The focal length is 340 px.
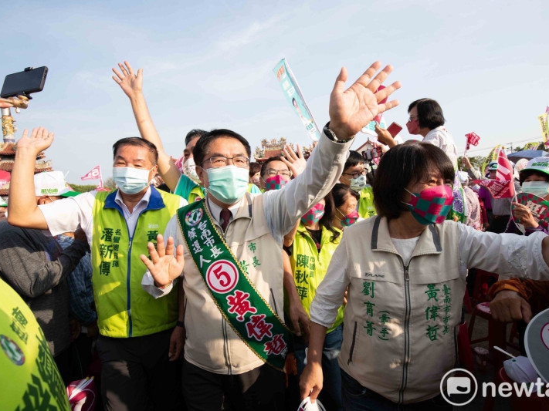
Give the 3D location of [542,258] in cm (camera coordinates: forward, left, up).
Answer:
(135, -109, -22)

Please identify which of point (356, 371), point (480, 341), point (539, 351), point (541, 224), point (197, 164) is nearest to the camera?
point (539, 351)

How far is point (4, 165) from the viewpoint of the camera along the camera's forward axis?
103ft

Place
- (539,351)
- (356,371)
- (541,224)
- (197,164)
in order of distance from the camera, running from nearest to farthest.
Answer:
(539,351)
(356,371)
(197,164)
(541,224)

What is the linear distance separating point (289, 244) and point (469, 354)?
1316mm

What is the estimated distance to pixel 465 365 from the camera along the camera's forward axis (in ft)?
5.80

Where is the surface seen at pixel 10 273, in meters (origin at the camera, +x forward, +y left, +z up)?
(2.27, 1.76, -0.45)

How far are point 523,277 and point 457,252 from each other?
0.28 meters

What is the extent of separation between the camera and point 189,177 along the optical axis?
11.6 ft

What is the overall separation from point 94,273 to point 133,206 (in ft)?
1.75

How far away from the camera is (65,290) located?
2.72 meters

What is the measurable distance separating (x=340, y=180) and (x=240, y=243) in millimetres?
2379

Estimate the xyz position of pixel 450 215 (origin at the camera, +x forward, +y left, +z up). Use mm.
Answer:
(3587, -1891, -108)

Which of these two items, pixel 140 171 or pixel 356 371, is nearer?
pixel 356 371

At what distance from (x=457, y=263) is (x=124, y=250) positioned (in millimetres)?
2025

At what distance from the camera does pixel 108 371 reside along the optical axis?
2234 millimetres

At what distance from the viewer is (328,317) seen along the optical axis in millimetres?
1758

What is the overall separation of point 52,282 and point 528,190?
414 centimetres

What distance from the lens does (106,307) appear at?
2.28 meters

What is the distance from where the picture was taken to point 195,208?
222cm

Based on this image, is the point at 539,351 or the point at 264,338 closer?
the point at 539,351

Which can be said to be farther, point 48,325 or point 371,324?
point 48,325

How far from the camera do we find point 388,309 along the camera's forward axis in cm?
160
